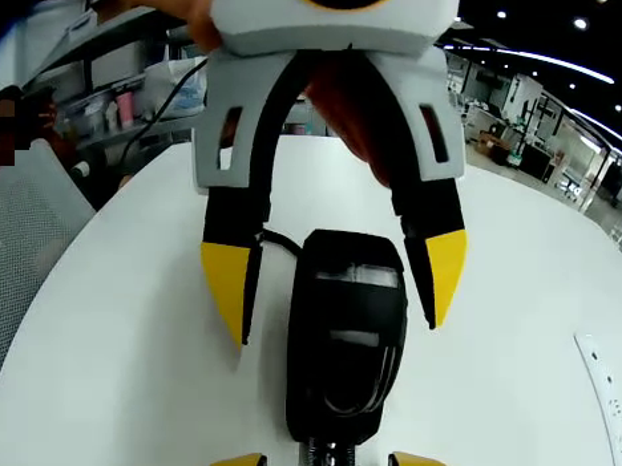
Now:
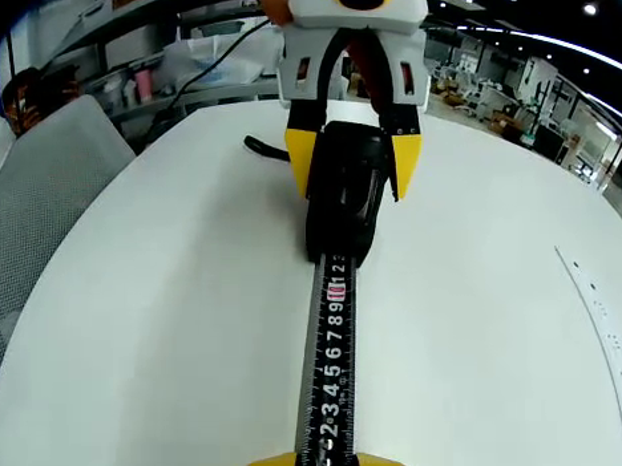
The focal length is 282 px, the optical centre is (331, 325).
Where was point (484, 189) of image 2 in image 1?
[496, 264]
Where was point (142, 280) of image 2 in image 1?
[102, 432]
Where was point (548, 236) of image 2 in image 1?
[562, 320]
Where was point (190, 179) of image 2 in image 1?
[147, 268]
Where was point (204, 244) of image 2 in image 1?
[163, 390]
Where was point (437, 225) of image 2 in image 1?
[448, 341]
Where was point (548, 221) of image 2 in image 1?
[561, 294]
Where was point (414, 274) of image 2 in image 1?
[420, 430]
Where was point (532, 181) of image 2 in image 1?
[540, 235]
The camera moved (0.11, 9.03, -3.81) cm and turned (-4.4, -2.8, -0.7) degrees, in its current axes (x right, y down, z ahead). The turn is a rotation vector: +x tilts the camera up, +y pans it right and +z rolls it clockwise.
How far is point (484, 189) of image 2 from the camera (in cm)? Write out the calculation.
In image 1: (496, 264)
Lens distortion: too large to triangulate
Depth ≈ 29.6 cm
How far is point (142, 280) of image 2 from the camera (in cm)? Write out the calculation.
In image 1: (102, 432)
Lens distortion: too large to triangulate
Depth ≈ 17.6 cm
